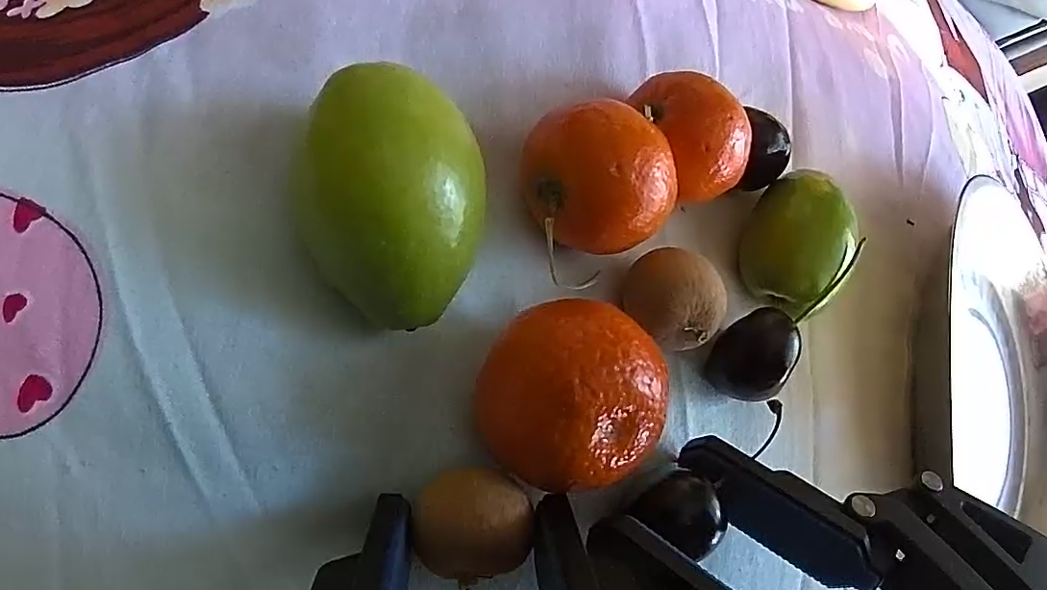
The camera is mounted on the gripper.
If the aim is to nudge the small green fruit at (798, 233) so it ends up nearer the small brown kiwi at (470, 525), should the gripper contact the small green fruit at (798, 233) on its left or right side from the camera's perspective?
=> Right.
Pushing a blind up over this picture from the bottom, which disappears first: the small brown kiwi at (470, 525) or the large green fruit at (387, 193)?
=> The small brown kiwi.
Tap the small green fruit at (798, 233) on its left side, camera view. Does the small green fruit at (798, 233) end up closer or farther, relative to the small brown kiwi at (470, 525)?
=> Farther.
